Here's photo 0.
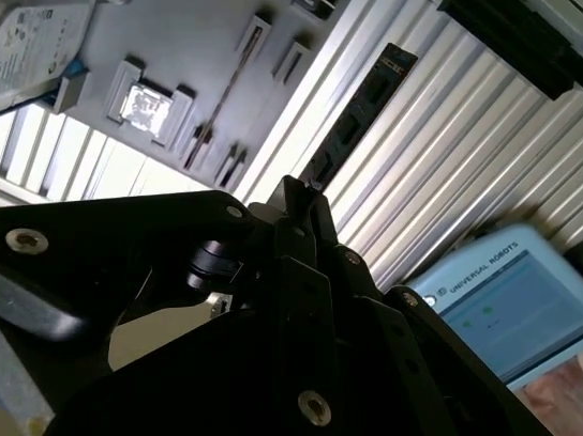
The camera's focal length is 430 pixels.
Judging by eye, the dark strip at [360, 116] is 6 in from the camera.
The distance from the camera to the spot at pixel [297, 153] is 16 in.
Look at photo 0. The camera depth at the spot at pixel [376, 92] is 6 in.
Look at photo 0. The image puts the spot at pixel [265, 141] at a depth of 15 in.
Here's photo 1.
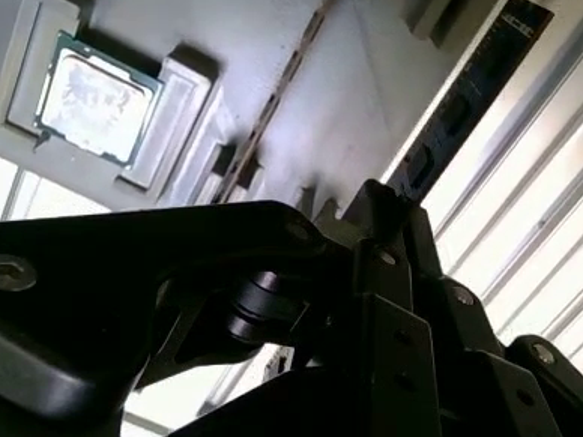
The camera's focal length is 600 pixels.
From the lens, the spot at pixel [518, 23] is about 5 in away.
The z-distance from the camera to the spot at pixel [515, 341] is 4 in.
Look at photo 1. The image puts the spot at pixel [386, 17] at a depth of 8 in.
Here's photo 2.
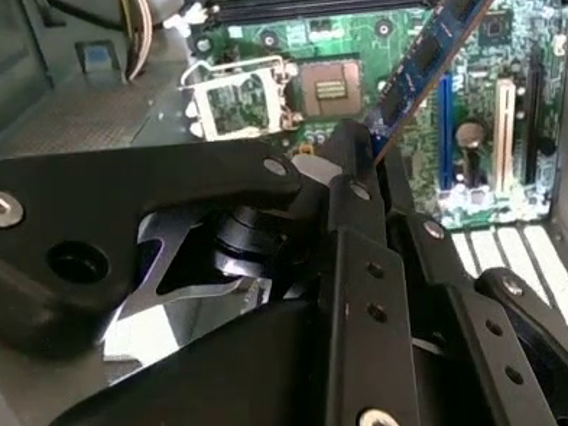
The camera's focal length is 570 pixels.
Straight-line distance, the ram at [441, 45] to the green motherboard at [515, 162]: 12 in.
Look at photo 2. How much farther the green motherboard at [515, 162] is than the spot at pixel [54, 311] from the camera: 13 in.
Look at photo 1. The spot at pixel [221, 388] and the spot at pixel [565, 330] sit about 7 in from each other.
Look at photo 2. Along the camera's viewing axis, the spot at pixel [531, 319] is 4 in out.
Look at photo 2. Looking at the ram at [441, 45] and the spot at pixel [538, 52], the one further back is the spot at pixel [538, 52].
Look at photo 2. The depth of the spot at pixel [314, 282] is 4 in.
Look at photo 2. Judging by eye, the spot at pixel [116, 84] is 15 in from the camera.
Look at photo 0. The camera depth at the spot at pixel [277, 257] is 4 in.
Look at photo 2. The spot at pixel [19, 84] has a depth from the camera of 14 in.
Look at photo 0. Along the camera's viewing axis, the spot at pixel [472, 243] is 16 in out.
